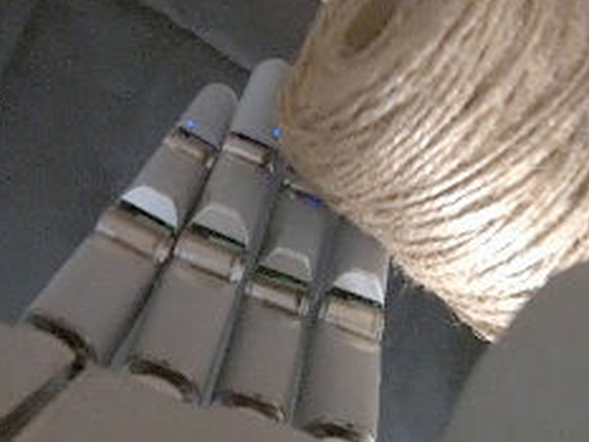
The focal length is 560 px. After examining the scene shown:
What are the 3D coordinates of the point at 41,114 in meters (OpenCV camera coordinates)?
(-0.188, -0.071, 0.421)

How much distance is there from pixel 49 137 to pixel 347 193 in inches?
14.41

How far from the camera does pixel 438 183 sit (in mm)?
108

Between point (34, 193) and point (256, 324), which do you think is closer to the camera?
point (256, 324)

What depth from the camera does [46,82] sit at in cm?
42.0

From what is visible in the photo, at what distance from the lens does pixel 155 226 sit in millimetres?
108

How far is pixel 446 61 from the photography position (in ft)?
0.332

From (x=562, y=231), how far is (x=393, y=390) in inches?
18.57

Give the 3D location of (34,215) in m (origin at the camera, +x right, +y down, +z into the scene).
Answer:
(-0.198, -0.002, 0.423)

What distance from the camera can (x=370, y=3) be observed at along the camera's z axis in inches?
4.66

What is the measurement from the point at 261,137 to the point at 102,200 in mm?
339

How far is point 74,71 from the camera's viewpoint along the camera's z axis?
0.426 meters

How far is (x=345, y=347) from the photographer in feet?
0.364

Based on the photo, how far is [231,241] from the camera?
4.43 inches

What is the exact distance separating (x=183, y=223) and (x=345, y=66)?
0.142ft

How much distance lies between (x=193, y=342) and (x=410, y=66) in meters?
0.059

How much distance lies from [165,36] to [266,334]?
1.257ft

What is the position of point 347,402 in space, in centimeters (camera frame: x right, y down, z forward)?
(1.0, 3.2, 10.3)

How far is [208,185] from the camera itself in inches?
4.75
